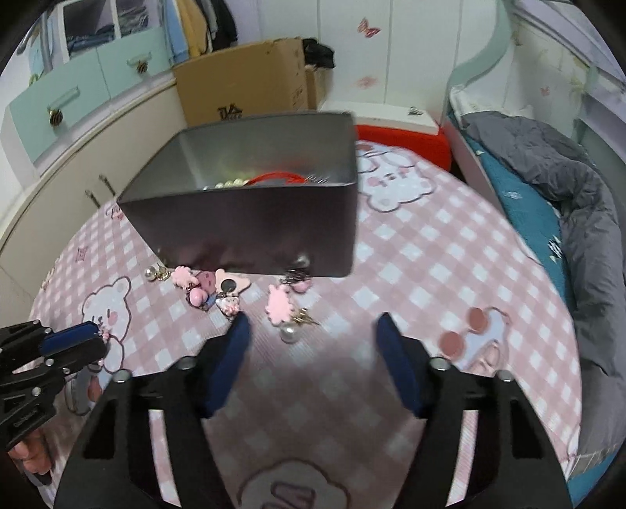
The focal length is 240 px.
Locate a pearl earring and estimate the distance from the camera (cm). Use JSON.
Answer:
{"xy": [289, 333], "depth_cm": 12.7}

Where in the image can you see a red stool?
(403, 144)

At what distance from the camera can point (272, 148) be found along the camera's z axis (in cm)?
17.8

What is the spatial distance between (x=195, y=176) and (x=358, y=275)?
166mm

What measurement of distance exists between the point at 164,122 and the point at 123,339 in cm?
90.3

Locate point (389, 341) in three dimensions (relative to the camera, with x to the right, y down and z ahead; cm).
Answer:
(3.3, 3.6, 9.4)

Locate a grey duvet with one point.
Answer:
[578, 204]

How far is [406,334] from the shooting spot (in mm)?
121

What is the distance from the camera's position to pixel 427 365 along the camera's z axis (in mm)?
73

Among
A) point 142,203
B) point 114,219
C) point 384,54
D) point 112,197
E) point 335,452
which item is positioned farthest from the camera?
point 384,54

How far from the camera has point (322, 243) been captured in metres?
0.124

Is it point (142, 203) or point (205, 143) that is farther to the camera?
point (205, 143)

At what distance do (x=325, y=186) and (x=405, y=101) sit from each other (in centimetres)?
149.1

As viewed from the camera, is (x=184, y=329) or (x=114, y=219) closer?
(x=184, y=329)

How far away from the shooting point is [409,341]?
87 mm

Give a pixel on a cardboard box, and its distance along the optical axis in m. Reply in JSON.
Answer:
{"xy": [250, 82], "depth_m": 0.644}

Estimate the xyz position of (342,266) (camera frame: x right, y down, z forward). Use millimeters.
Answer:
(18, 6, 138)

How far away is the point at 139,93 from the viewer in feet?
1.949

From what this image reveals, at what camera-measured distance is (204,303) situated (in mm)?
140

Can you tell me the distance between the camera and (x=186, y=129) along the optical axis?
0.160 m

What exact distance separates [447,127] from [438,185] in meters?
1.294
